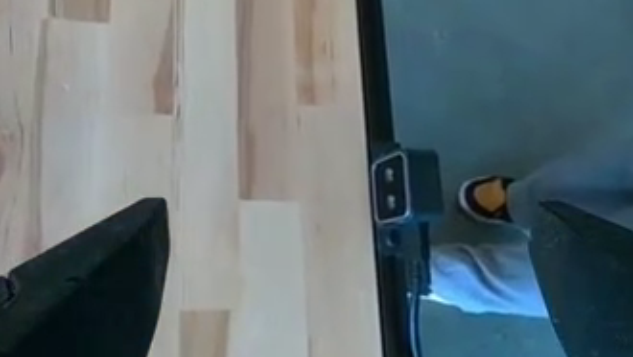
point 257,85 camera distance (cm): 44.3
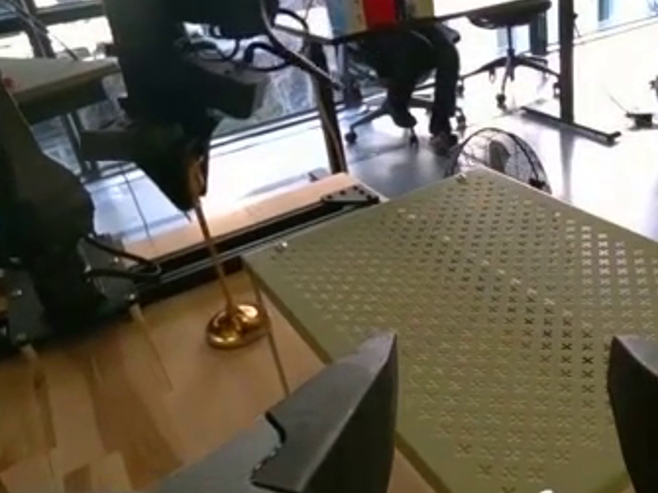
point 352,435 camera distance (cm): 7.4
